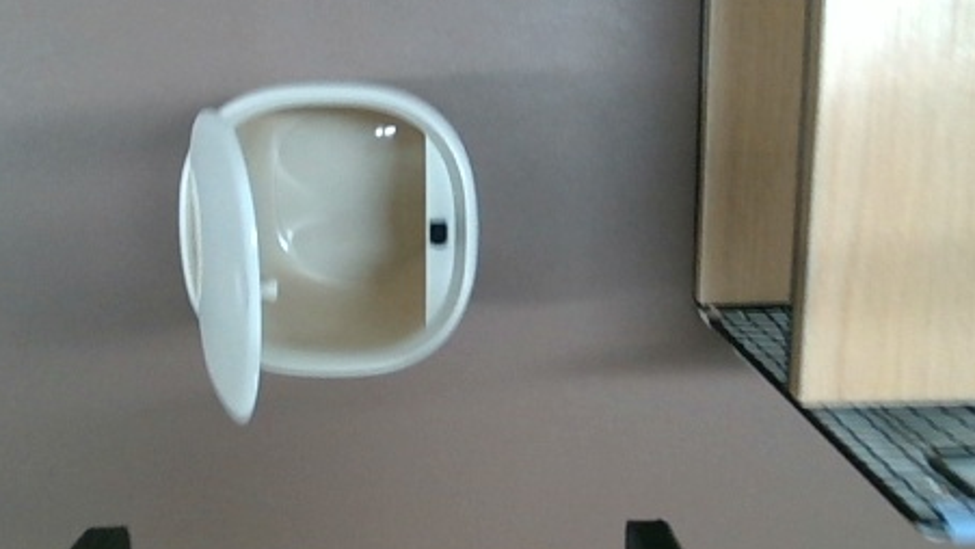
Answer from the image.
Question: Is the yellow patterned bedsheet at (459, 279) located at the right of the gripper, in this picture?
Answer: I don't see a yellow patterned bedsheet.

Question: Locate the lid and estimate the distance from the camera (mm).
Answer: (223, 266), 335 mm

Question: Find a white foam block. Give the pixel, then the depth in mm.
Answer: I can't see the white foam block here.

